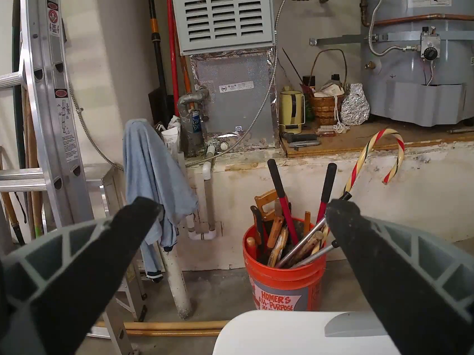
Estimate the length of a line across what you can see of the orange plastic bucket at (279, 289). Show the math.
Real span: about 27.9 cm
Edges: (245, 266), (324, 271)
Span in the image = sqrt((324 - 245)^2 + (271 - 266)^2) = 79 px
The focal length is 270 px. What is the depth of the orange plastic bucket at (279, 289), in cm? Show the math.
Distance from the camera = focal length * real span / span in the image = 270 * 27.9 / 79 = 95.4 cm
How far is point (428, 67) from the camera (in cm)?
107.8
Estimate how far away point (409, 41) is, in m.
1.115
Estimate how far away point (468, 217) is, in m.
1.240
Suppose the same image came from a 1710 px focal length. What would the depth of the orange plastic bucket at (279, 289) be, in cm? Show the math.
Distance from the camera = focal length * real span / span in the image = 1710 * 27.9 / 79 = 603.9 cm
